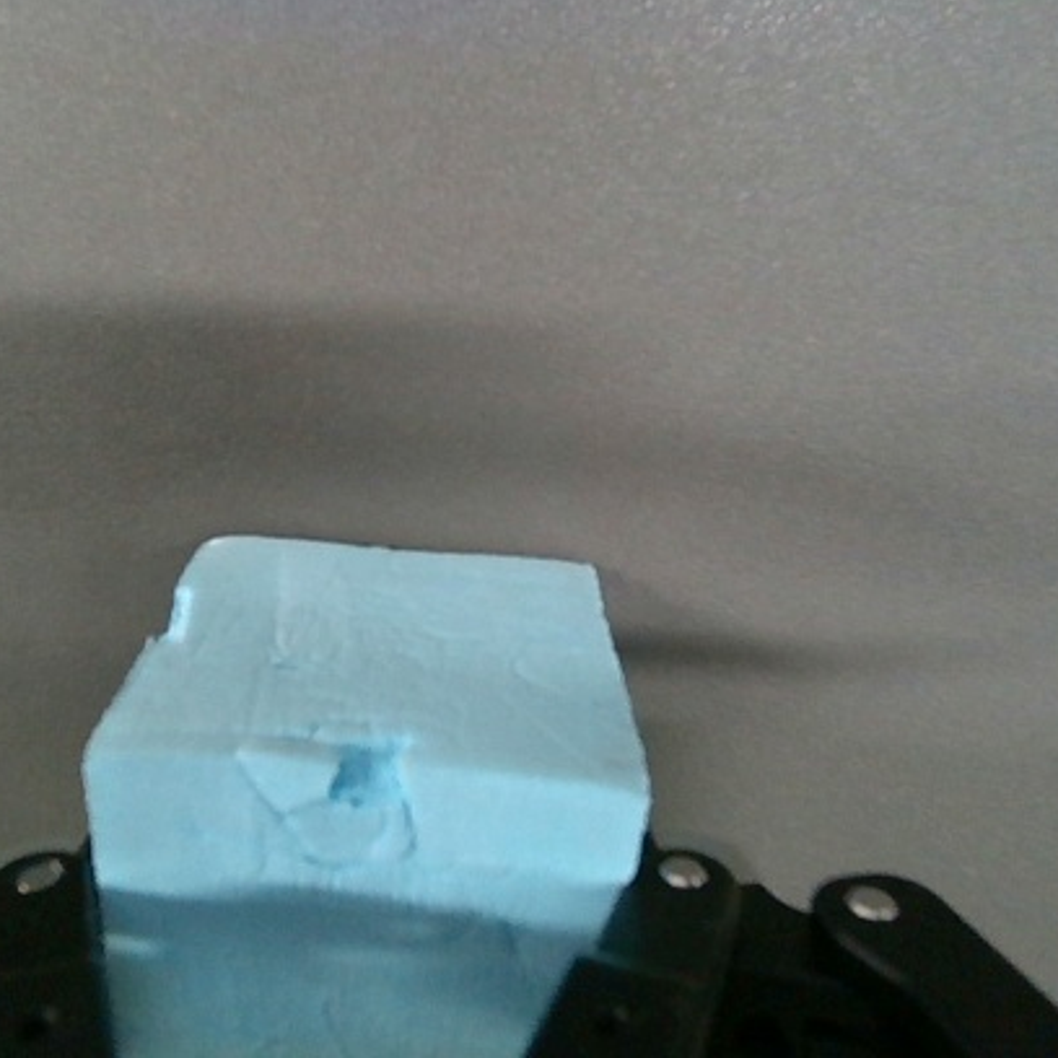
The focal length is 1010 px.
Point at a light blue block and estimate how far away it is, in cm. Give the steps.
Pixel: (366, 771)
Endpoints: (89, 797), (646, 797)
Size in the image = 646 − 89 = 557 px
Real size ≈ 5.8 cm
Distance = focal length × real size ÷ size in the image = 1010 × 5.8 ÷ 557 = 10.5 cm
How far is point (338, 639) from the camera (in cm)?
12.4
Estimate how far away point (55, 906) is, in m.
0.11
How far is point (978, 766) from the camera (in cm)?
16.1
